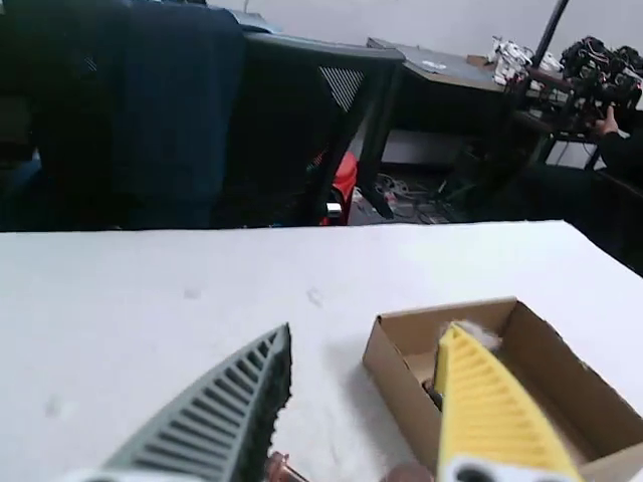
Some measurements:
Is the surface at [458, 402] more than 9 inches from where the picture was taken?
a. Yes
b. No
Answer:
b
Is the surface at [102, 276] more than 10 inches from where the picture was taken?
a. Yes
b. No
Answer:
a
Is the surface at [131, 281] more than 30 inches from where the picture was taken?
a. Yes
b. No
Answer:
b
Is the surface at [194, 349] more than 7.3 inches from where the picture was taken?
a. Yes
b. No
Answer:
a
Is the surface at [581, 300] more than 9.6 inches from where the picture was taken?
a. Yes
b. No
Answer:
a
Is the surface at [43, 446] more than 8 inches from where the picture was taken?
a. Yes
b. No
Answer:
a
